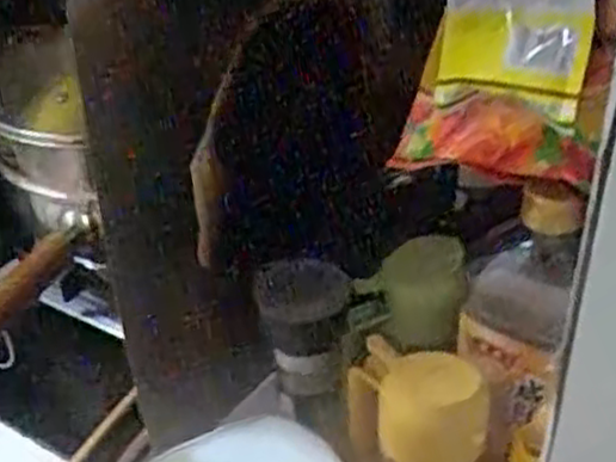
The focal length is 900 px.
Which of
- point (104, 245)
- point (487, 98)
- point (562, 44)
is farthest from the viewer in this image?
point (104, 245)

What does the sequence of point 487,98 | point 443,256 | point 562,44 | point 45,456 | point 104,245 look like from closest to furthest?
point 562,44
point 487,98
point 443,256
point 45,456
point 104,245

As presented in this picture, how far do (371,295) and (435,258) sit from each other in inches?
2.07

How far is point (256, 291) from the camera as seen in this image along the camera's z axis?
84.5 centimetres

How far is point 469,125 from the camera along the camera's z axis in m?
0.488

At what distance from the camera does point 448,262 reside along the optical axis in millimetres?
568

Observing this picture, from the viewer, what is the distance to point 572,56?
42.8cm

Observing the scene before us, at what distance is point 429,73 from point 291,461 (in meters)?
0.256

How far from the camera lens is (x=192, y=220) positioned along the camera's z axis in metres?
0.754

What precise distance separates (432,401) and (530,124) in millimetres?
164

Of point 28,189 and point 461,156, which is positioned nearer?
point 461,156

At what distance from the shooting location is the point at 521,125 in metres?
0.473

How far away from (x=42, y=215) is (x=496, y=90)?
17.38 inches

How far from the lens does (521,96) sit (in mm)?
460

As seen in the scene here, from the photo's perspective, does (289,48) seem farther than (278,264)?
No

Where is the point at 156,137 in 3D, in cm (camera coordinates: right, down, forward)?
(-11.3, -6.9, 66.3)

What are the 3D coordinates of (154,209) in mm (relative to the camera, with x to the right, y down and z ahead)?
(-129, -18, 749)

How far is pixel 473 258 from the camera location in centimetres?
55.3

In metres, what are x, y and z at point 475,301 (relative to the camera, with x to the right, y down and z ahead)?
(0.104, 0.044, 0.563)

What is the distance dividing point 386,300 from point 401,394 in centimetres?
8.4

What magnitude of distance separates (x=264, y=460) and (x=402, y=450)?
0.097 metres

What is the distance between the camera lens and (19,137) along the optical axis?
697 mm

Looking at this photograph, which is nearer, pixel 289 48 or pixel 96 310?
pixel 289 48
